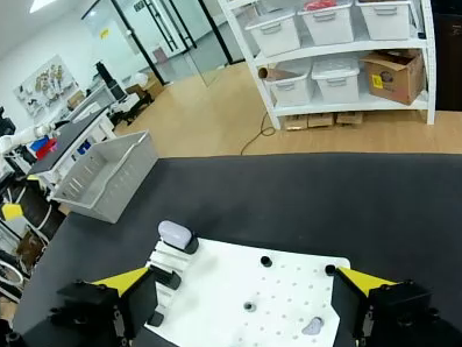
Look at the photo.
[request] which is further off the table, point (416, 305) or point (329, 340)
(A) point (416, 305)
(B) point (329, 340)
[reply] (A)
